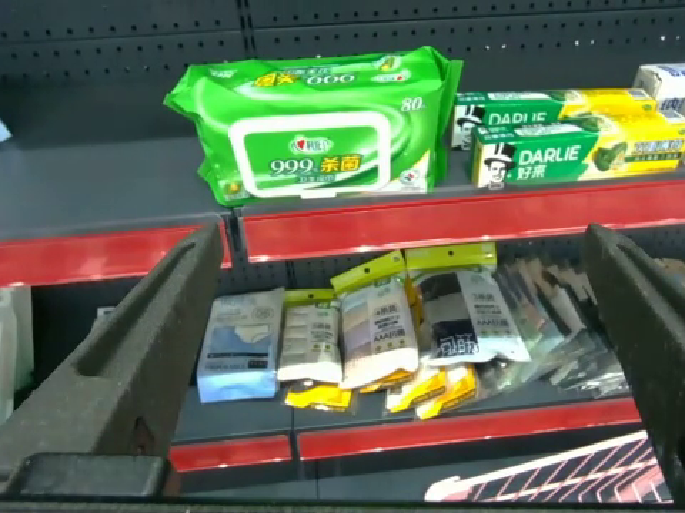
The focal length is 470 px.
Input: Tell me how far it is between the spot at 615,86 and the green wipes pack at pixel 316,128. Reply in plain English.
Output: It comes to 43.5 cm.
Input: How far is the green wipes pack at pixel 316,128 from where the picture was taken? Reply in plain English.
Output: Looks like 35.0 cm.
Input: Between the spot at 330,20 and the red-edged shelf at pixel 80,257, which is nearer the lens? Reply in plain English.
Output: The red-edged shelf at pixel 80,257 is in front.
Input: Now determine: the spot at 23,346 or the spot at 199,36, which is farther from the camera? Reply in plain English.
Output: The spot at 23,346 lies farther out.
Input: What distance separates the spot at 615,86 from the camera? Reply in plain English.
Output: Looks like 56.6 cm.
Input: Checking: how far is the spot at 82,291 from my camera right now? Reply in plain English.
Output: Close to 87.8 cm.
